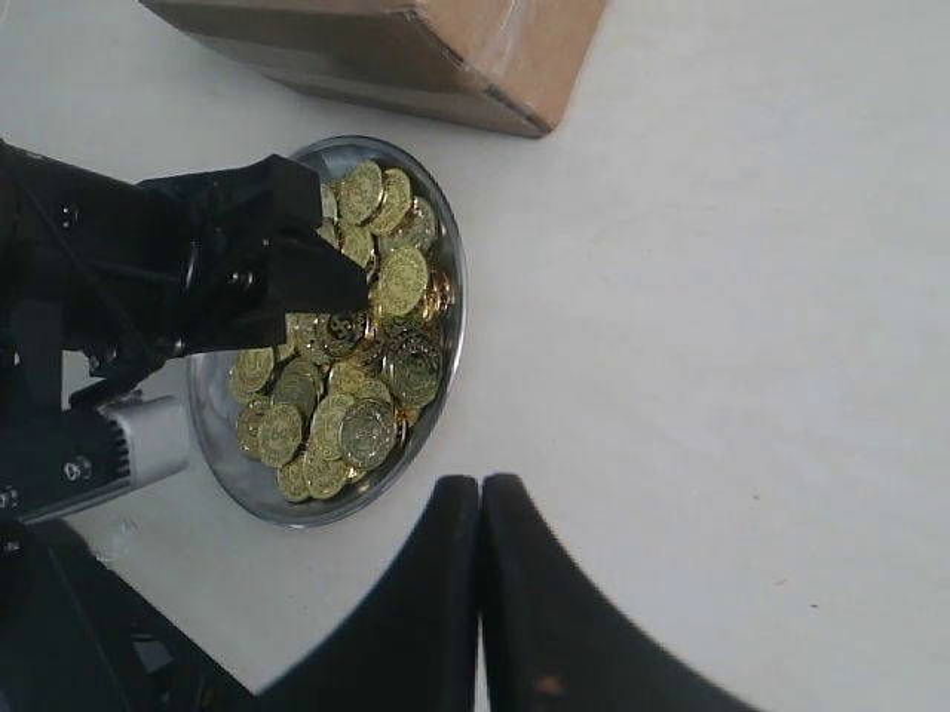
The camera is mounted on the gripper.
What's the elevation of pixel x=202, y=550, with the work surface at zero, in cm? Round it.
0 cm
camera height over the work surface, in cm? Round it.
27 cm
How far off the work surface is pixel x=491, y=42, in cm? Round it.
7 cm
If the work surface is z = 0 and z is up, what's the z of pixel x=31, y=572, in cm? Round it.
2 cm
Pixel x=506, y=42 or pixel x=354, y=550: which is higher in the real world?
pixel x=506, y=42
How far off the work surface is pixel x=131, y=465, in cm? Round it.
14 cm
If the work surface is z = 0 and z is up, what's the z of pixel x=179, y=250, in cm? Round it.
14 cm
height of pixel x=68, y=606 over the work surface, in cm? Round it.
2 cm
